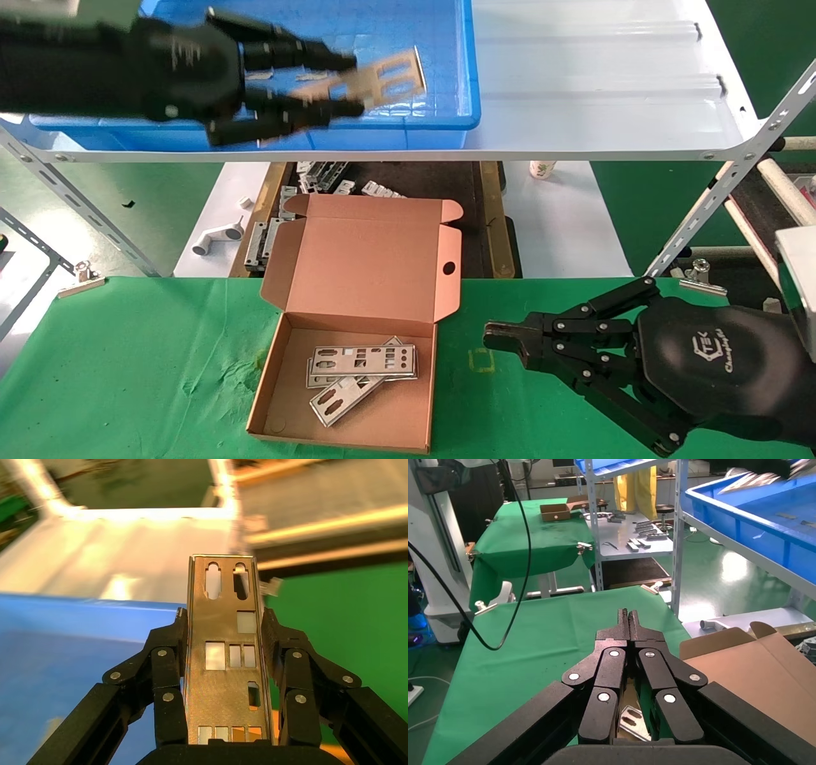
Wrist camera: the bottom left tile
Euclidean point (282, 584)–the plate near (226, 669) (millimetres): 686
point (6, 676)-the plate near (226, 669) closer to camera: plate near (226, 669)
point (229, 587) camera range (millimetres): 186
